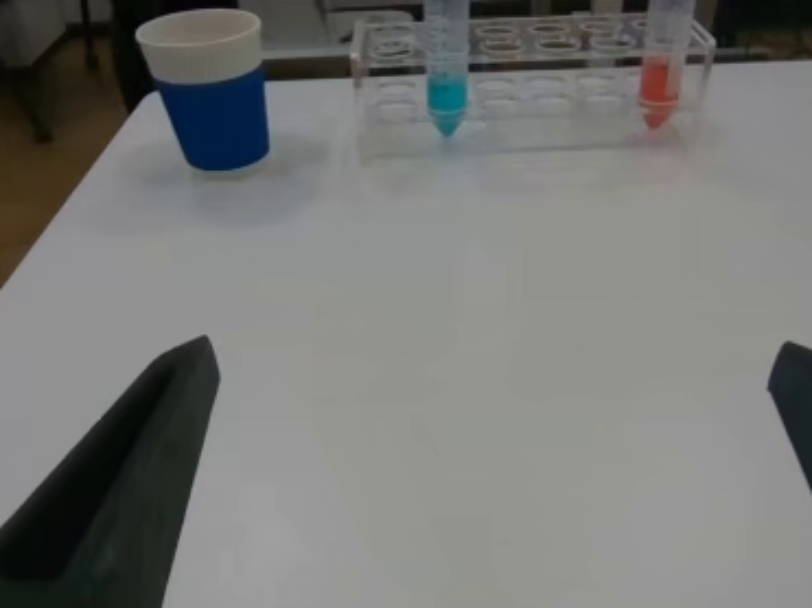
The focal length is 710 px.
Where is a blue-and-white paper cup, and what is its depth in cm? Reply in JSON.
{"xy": [215, 130], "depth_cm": 46.0}
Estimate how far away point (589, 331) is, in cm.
35.8
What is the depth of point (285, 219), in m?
0.445
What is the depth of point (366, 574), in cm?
26.0
